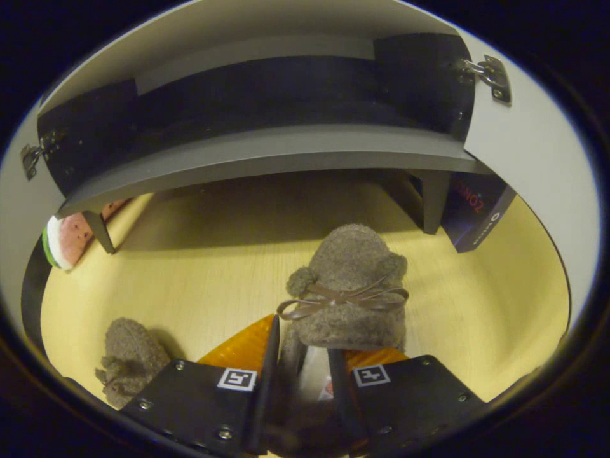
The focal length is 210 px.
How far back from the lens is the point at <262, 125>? I'd say 16.9 centimeters.
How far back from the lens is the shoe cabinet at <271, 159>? I'd say 11.4 centimeters.
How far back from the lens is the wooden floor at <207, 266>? I'd say 19.5 centimeters.
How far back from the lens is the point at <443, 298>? I'd say 16.0 centimeters.
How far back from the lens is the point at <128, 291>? I'd say 16.4 centimeters.
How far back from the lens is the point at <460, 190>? I'd say 18.3 centimeters.
